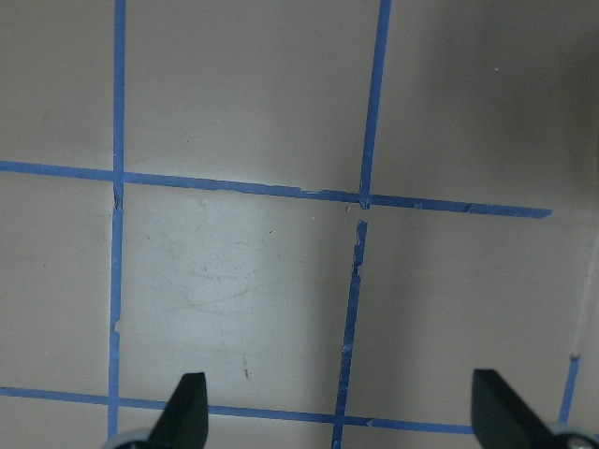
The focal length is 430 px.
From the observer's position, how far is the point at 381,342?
1.483 feet

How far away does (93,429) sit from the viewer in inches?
18.44

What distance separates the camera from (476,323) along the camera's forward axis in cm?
44.8

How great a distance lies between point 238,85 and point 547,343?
16.11 inches

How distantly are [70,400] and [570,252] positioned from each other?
54.3 centimetres

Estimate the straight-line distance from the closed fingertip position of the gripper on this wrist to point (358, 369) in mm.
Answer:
315

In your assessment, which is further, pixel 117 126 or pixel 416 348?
pixel 416 348

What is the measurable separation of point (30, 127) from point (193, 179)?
0.162 meters

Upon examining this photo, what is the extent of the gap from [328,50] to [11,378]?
46.9 cm

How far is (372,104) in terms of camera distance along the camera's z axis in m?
0.411

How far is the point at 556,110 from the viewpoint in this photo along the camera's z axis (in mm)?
412

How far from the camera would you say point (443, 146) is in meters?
0.418

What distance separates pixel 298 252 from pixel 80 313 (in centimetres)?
23.3

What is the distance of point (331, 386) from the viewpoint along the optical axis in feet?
1.510

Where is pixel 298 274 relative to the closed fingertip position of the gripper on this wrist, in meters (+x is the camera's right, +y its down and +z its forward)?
(-0.016, -0.009, 0.279)

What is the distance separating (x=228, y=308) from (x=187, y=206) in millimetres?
112

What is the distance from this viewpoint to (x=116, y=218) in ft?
1.408

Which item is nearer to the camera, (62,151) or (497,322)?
(62,151)

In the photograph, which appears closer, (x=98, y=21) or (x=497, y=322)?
(x=98, y=21)

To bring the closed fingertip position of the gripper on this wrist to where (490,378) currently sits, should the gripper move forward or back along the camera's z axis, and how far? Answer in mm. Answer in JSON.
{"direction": "back", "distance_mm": 25}

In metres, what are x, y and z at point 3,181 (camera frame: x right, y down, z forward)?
(-0.292, -0.044, 0.422)

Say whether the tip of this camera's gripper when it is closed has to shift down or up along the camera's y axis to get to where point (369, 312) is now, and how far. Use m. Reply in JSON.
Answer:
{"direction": "down", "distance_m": 0.032}

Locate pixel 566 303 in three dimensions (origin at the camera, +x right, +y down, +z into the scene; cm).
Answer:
(27.2, 8.0, 44.5)

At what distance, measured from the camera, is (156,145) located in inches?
16.42

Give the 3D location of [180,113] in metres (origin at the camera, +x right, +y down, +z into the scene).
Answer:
(-0.116, -0.107, 0.412)
